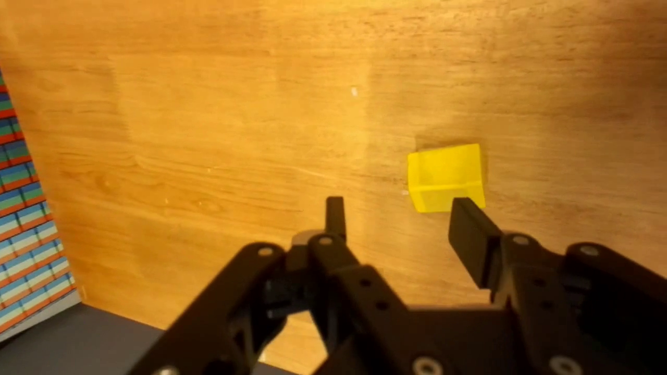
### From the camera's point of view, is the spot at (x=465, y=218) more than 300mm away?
no

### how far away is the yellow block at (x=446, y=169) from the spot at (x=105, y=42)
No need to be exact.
approximately 284mm

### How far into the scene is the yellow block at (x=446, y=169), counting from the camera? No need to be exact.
approximately 225mm

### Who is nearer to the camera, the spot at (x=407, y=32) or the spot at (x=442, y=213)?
the spot at (x=407, y=32)

